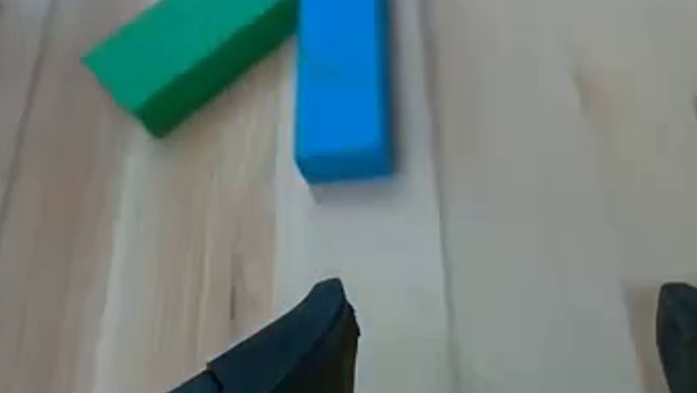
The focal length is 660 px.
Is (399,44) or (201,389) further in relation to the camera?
(399,44)

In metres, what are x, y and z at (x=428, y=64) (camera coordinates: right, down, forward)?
(0.025, -0.040, 0.199)

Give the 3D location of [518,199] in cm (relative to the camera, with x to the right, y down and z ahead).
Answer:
(4.5, 0.1, 17.2)

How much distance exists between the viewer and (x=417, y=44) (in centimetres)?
20.3

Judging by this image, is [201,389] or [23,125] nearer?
[201,389]

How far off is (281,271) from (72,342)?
0.05 metres

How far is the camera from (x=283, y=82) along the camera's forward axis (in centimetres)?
20.4

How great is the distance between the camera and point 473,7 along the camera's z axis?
0.21 m

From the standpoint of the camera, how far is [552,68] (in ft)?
0.62

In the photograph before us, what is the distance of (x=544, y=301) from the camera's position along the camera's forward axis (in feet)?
0.52

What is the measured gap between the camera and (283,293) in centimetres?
17.1

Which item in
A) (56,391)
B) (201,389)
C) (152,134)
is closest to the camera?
(201,389)

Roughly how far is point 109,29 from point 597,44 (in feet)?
0.51

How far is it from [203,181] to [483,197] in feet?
0.26

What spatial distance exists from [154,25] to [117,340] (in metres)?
0.09

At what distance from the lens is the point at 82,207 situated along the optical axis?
0.20 metres

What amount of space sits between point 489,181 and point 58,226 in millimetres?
119

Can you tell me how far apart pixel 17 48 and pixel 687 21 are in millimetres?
212

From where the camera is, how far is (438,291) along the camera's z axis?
0.537 feet

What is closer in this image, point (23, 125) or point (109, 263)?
point (109, 263)

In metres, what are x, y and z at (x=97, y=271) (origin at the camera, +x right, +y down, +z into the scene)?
(-0.065, 0.020, 0.185)

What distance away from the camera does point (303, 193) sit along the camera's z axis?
185 millimetres

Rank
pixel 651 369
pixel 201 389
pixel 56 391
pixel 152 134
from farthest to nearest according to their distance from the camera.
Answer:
pixel 152 134 → pixel 56 391 → pixel 651 369 → pixel 201 389
